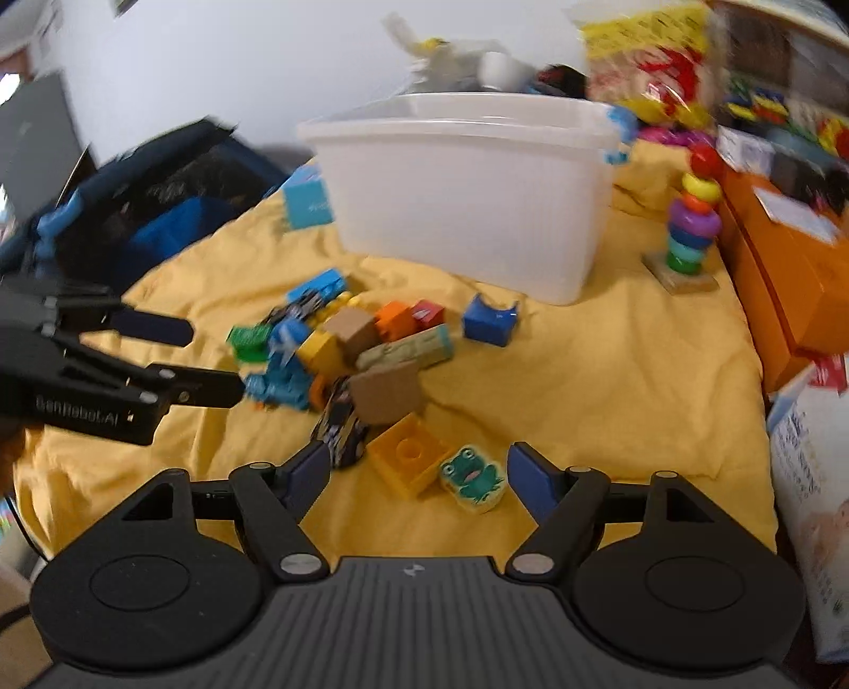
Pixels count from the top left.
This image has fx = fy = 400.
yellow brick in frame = Yes.
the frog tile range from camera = 18.7 cm.
